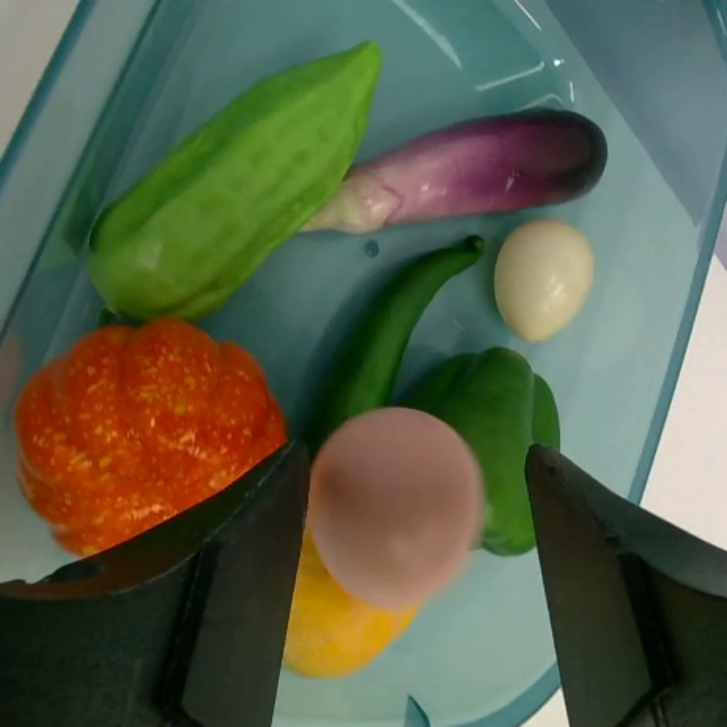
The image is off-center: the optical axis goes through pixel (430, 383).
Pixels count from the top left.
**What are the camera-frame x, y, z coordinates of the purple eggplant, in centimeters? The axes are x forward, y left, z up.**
(26.5, -2.0, 9.4)

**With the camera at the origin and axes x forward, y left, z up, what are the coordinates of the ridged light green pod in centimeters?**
(19.8, 6.4, 6.8)

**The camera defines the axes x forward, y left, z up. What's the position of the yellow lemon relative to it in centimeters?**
(20.1, 3.1, -8.2)

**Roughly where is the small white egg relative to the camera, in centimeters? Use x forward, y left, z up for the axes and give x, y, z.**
(28.9, -5.3, 4.9)

